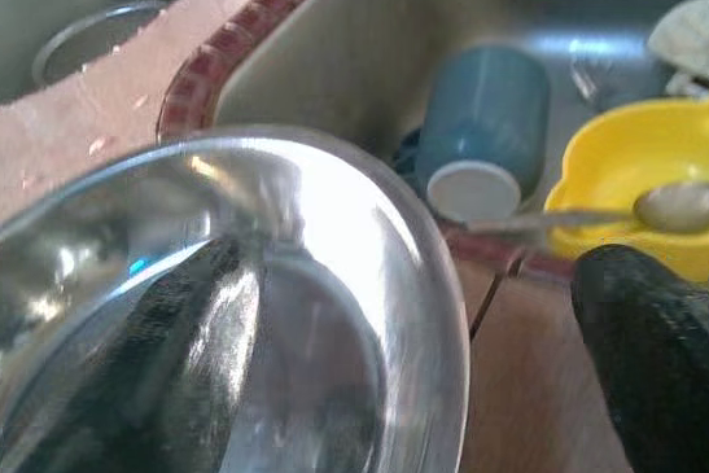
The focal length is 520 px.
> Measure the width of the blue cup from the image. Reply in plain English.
roughly 0.076 meters
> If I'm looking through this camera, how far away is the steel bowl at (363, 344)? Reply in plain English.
Depth: 0.121 meters.
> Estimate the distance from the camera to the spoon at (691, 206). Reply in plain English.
0.281 meters or so.
